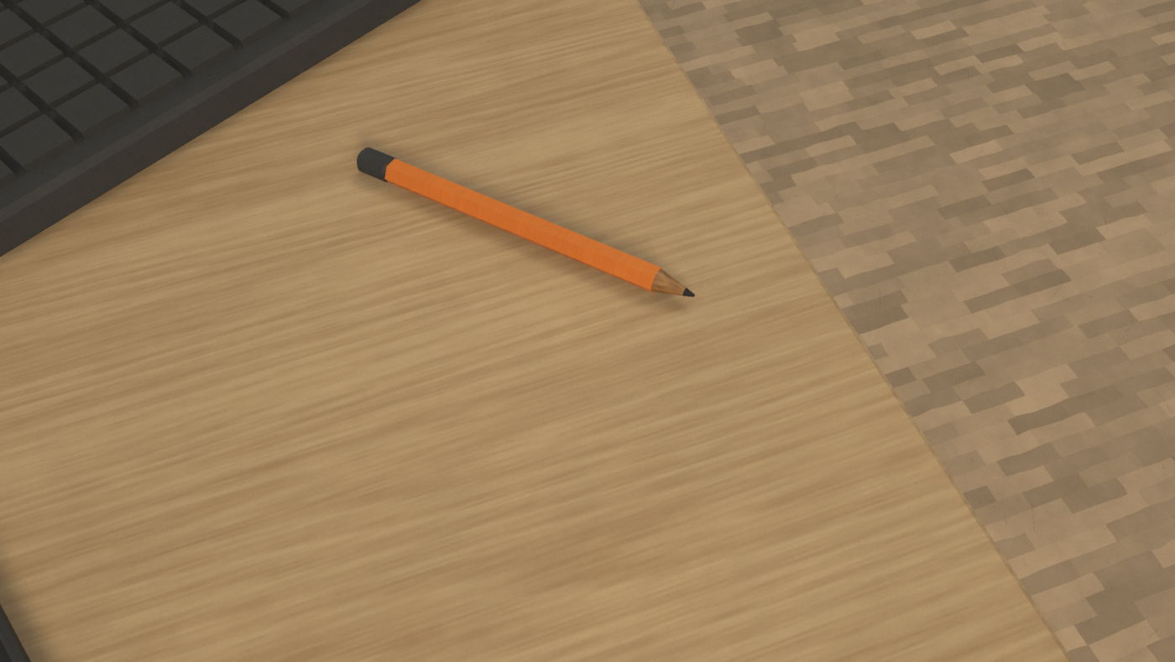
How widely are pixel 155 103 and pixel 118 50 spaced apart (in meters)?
0.028

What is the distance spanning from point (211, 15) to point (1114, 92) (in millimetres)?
1147

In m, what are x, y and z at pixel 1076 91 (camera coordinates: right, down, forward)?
(0.549, -0.269, 1.249)

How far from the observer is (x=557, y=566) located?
0.254 metres

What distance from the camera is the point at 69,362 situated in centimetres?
29.6

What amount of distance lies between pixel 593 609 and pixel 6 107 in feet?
0.772

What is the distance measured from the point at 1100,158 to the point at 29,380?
114.4cm

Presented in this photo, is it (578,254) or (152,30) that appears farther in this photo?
(152,30)

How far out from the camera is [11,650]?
23.8 centimetres

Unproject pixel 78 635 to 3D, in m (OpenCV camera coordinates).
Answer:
(-0.113, 0.068, 0.248)

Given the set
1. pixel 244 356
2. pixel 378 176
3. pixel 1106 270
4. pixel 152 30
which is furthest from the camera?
pixel 1106 270

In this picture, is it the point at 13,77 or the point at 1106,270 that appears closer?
the point at 13,77

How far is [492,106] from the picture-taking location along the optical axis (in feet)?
1.159

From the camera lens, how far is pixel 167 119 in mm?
336

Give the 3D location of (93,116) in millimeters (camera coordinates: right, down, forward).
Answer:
(-147, -64, 331)

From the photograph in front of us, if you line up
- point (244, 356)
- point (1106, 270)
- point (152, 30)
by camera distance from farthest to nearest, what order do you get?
1. point (1106, 270)
2. point (152, 30)
3. point (244, 356)

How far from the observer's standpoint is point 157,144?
337 mm

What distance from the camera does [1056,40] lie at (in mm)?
1305

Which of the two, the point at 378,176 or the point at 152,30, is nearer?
the point at 378,176

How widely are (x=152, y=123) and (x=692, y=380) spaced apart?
0.181 m

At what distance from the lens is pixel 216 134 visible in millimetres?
350

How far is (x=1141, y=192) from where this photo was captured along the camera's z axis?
1.149 m

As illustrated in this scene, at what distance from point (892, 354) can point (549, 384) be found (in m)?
0.802
